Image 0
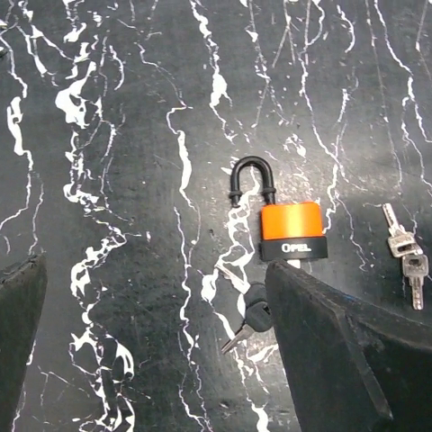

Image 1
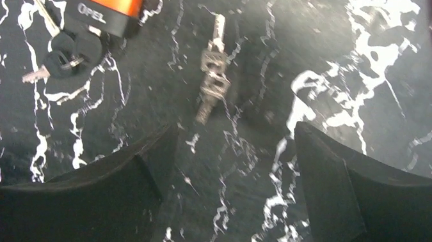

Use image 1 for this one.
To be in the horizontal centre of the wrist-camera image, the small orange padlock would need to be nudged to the right.
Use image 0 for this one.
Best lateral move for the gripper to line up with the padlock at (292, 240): right.
